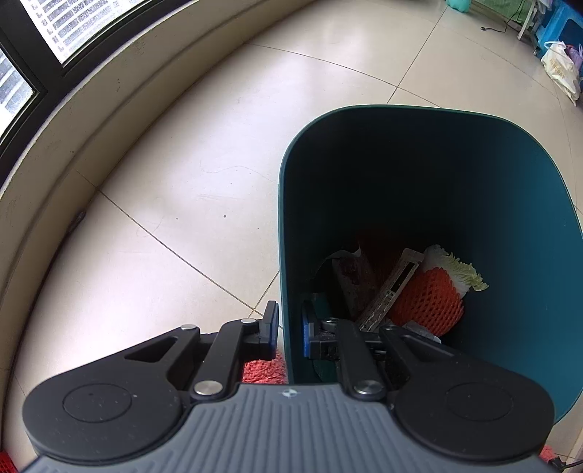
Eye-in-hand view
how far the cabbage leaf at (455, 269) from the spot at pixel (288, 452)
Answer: That's roughly 31cm.
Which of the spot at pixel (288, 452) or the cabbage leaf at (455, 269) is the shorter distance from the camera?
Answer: The spot at pixel (288, 452) is closer.
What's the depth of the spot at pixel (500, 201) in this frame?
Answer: 20cm from the camera.
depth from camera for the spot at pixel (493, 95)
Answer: Estimated at 54cm.
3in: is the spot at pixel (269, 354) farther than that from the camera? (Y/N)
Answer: Y
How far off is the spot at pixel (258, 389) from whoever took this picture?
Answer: Approximately 6cm.
